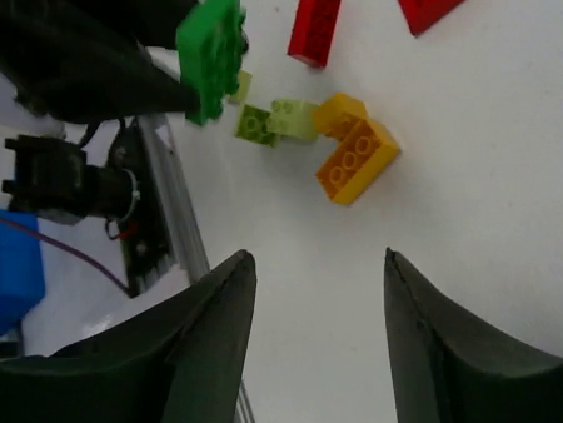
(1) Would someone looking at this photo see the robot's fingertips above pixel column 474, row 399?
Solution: Yes.
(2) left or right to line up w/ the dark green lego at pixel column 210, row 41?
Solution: My answer: left.
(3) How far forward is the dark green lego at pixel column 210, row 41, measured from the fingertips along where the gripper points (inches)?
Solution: That'd be 3.3 in.
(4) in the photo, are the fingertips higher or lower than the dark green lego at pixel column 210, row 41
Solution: The fingertips are lower in the photo.
